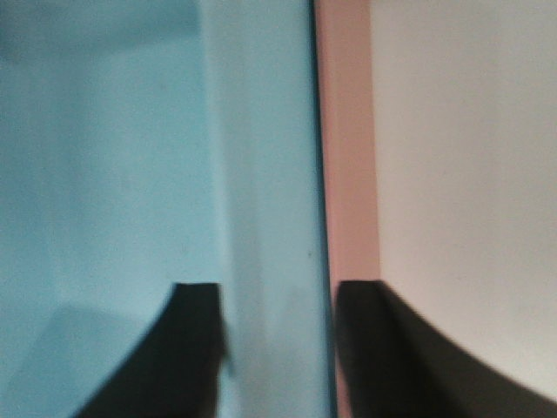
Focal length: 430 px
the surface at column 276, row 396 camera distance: 13.4 cm
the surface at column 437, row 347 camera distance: 7.7 cm
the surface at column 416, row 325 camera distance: 8.5 cm
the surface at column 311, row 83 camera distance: 16.8 cm
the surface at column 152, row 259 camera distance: 25.1 cm
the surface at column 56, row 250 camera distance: 27.4 cm
